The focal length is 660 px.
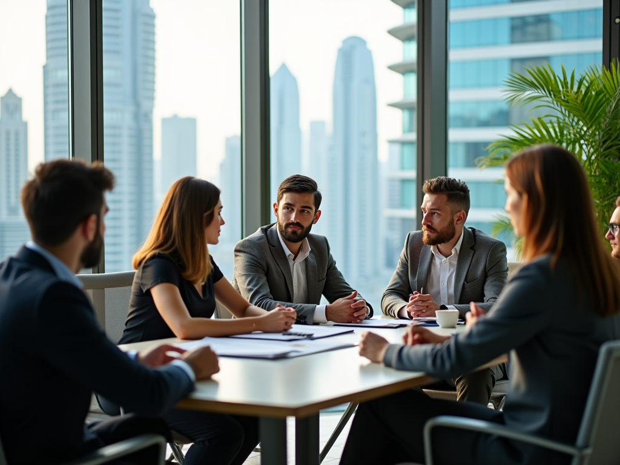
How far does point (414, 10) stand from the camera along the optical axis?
188 inches

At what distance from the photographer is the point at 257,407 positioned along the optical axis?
4.93 ft

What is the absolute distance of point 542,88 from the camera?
4.41 meters

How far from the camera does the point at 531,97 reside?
4.62 metres

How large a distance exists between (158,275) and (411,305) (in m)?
1.18

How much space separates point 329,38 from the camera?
15.4ft

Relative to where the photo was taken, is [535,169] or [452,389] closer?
[535,169]

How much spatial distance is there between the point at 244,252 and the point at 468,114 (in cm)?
239

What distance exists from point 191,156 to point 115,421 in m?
2.86

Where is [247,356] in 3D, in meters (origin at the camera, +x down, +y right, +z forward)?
(0.38, -0.19, 2.02)

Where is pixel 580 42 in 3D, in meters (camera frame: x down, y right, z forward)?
(-1.38, 1.96, 4.76)

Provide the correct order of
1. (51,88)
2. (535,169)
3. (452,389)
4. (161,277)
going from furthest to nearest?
(51,88) > (452,389) > (161,277) > (535,169)

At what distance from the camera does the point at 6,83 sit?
12.0 ft

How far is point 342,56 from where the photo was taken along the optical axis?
186 inches

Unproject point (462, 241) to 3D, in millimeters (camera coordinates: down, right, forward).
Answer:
(49, 795, 3438)

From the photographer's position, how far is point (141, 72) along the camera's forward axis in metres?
4.17

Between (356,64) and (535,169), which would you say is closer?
(535,169)

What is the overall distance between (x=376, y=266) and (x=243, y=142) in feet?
4.35

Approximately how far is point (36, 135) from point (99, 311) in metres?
1.46

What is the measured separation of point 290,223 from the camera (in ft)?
11.0

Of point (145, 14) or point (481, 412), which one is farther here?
point (145, 14)

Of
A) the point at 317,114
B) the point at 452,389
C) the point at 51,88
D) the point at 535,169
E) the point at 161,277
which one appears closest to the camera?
the point at 535,169

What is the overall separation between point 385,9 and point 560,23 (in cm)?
127
